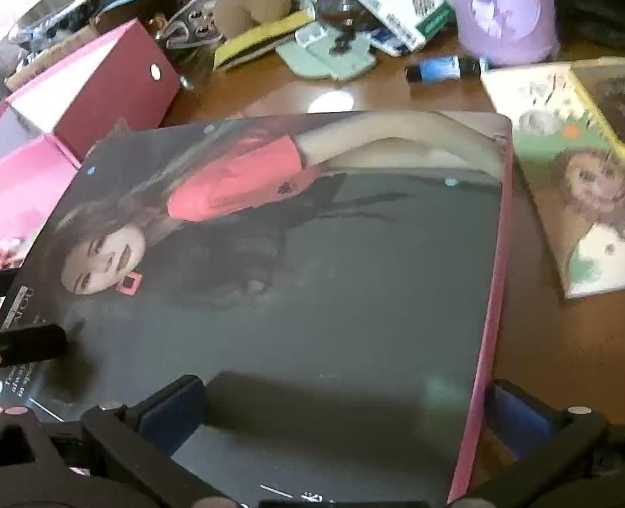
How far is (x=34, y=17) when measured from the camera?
638 millimetres

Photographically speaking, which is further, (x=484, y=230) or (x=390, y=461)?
(x=484, y=230)

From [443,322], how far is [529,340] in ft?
0.356

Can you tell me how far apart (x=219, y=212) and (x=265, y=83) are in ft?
0.970

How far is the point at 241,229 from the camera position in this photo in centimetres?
17.6

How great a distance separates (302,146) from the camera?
19.0 cm

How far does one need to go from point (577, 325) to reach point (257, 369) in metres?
0.168

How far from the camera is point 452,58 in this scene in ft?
1.069

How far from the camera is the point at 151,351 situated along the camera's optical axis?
0.159m

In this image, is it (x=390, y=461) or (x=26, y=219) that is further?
(x=26, y=219)

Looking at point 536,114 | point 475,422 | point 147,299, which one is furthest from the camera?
point 536,114

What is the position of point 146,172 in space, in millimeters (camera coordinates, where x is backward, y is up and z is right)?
(-220, 45, -90)

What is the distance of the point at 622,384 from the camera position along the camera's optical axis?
0.558 ft

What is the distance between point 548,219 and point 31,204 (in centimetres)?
47.1

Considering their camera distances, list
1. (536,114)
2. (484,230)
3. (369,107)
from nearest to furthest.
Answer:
1. (484,230)
2. (536,114)
3. (369,107)

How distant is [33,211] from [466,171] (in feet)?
1.443

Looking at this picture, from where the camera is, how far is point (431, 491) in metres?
0.103

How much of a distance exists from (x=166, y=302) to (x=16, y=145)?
22.66 inches

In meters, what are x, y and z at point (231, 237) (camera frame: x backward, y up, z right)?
(-0.175, 0.007, -0.033)

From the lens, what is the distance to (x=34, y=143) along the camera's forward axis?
0.321 meters

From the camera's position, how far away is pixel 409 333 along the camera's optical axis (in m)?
0.127

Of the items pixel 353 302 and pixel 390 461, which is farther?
pixel 353 302

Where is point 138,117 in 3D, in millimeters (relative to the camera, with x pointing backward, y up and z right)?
(-423, 147, -187)
